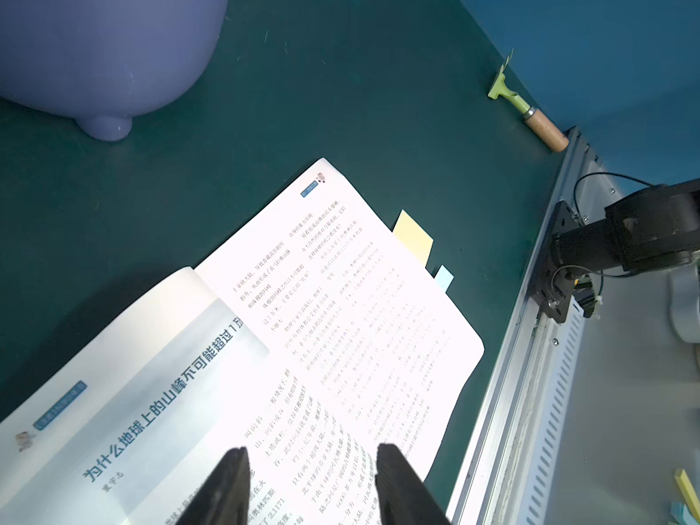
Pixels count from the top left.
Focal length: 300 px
(1) Is the book within 33 mm of the gripper's line of approach? Answer yes or no.
Solution: No
(2) To get my fingers lined up with the purple bin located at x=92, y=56, which way and how far do I move sideways? Report lengths in millimeters.
Solution: Left 113 mm
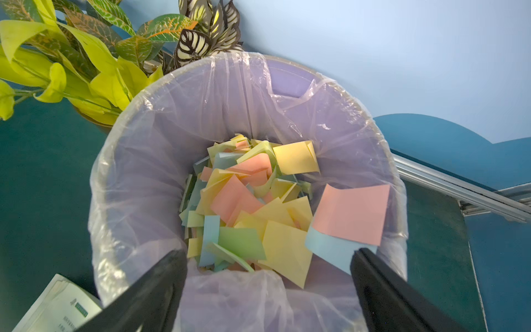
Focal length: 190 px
(3) To get my fingers lined up with the pink sticky note located at x=349, y=217, which way and how far do I move sideways? Report lengths in millimeters.
Solution: Right 80 mm
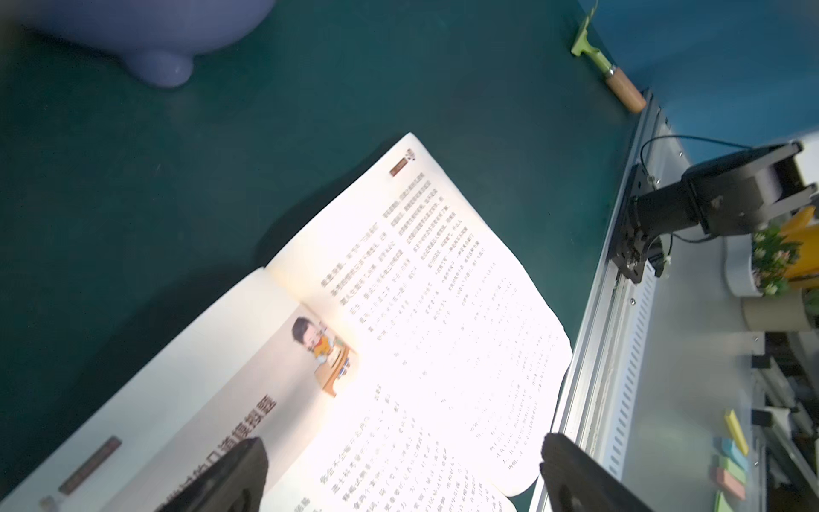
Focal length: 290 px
(4) To get my fingers lined up with the purple bin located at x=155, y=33, which way and how far do I move sideways? Report lengths in millimeters.
Solution: Left 121 mm
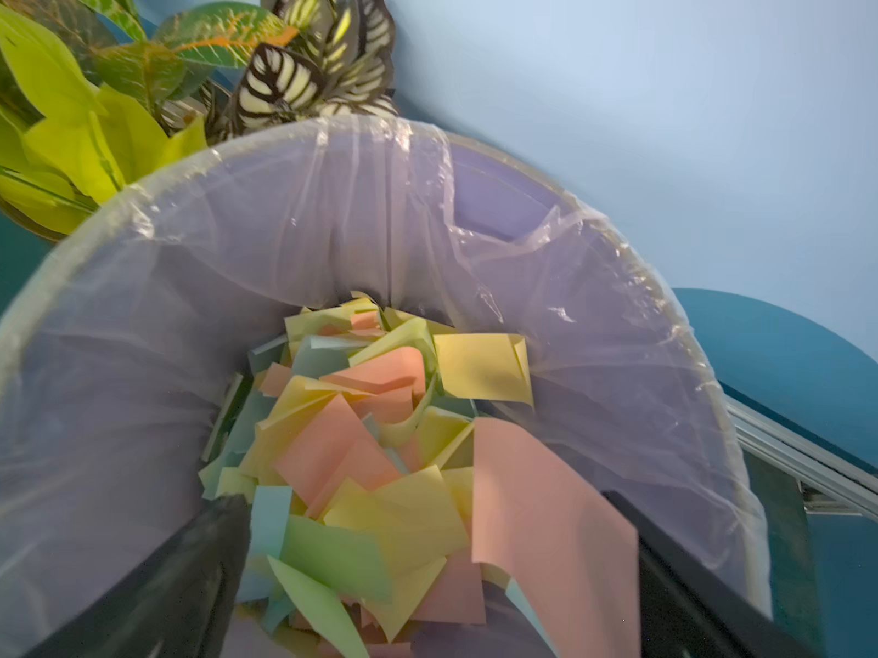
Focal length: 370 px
(5) To get my fingers lined up with the purple bin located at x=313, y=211, which way and how far do I move sideways? Report lengths in millimeters.
Solution: Left 48 mm
